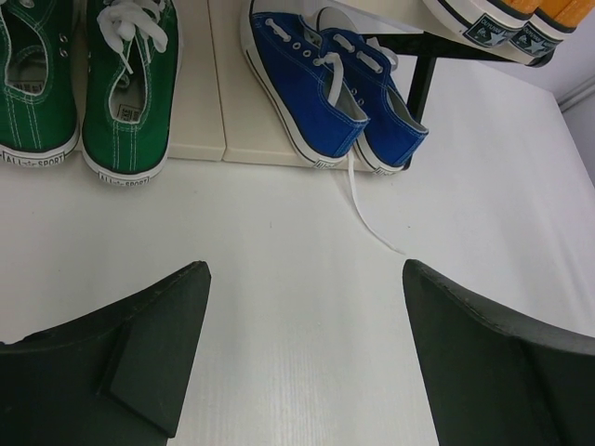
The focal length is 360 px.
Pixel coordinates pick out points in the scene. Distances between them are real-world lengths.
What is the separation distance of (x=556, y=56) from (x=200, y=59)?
76.9 centimetres

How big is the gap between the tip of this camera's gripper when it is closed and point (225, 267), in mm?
222

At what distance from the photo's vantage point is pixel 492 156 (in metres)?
0.641

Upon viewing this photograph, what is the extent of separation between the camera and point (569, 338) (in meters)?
0.072

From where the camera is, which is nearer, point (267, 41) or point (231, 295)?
point (231, 295)

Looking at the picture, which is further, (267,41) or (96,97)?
(267,41)

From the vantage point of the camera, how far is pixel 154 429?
0.098 metres

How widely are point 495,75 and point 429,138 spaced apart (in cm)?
34.2

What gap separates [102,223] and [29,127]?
3.75 inches

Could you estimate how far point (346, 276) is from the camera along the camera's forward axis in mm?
412

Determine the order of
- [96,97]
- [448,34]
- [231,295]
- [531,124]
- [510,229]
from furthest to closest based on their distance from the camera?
[531,124] → [510,229] → [231,295] → [96,97] → [448,34]

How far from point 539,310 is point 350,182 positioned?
0.356 m

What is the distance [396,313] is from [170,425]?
0.350 m

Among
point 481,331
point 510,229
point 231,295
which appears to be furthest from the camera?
point 510,229

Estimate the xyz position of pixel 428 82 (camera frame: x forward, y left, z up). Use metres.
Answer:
(0.471, -0.164, 0.185)

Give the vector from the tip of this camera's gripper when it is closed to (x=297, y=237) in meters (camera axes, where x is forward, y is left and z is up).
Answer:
(0.255, 0.006, 0.004)

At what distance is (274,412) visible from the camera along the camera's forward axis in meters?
0.324

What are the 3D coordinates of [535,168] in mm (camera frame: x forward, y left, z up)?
(694, -451, 106)

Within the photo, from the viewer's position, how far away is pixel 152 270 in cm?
32.6

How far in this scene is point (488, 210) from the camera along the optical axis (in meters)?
0.575

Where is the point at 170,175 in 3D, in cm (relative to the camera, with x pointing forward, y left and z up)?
(36.8, 13.4, 4.9)

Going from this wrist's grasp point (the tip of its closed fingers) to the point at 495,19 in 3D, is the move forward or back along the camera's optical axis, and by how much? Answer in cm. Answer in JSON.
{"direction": "forward", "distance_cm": 7.0}

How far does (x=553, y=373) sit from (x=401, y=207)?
44.6 centimetres

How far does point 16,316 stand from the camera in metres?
0.271

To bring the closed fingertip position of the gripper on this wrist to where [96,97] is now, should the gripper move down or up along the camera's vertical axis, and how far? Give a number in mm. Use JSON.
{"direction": "up", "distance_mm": 119}

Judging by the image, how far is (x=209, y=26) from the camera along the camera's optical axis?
0.437m

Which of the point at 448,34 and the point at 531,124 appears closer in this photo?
the point at 448,34
